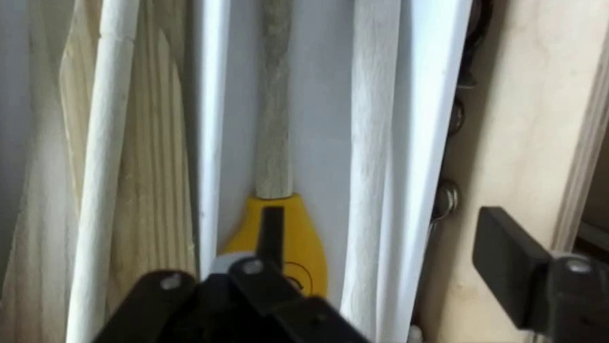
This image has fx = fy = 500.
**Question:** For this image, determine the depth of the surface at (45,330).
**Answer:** 18 centimetres.

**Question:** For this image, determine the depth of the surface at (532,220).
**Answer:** 21 centimetres.

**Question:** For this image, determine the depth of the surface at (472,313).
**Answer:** 24 centimetres.

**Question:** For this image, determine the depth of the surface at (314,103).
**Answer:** 23 centimetres.

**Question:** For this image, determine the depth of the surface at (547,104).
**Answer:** 20 centimetres.

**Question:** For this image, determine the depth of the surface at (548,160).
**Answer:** 20 centimetres.

